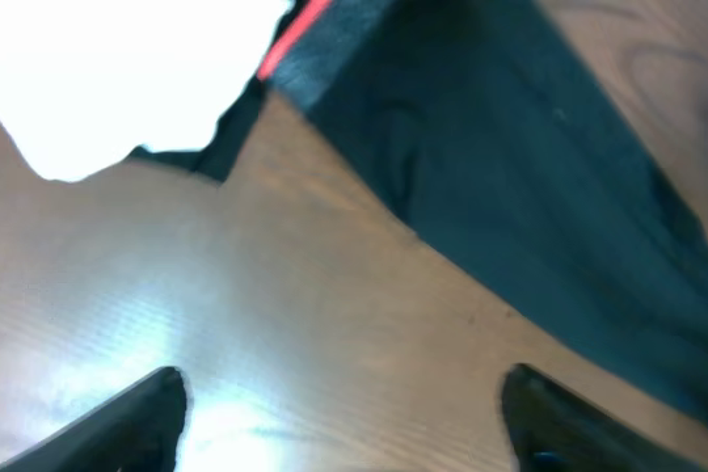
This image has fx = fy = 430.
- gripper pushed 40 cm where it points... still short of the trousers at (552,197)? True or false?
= False
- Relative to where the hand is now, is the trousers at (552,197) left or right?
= right
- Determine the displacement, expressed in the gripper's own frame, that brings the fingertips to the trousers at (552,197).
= 18.9 cm right, 6.7 cm down, 29.4 cm forward
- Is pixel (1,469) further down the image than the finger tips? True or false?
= True
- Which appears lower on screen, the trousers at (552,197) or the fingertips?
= The fingertips
